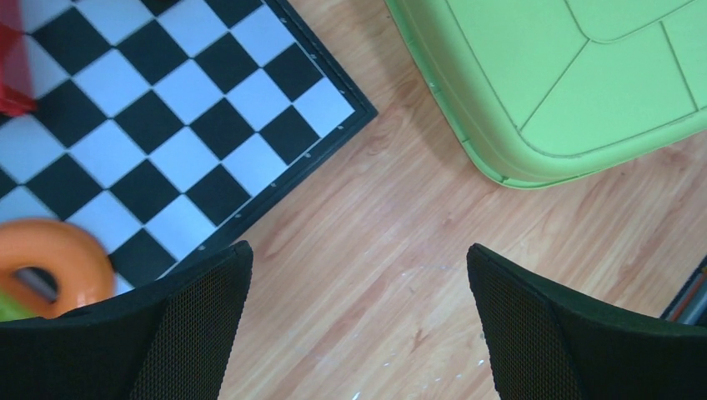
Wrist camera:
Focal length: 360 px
How close are the fingertips to the green tub at x=565, y=78, distance-wise? Roughly is fine. Reply in plain English.
Answer:
Estimated at 8 inches.
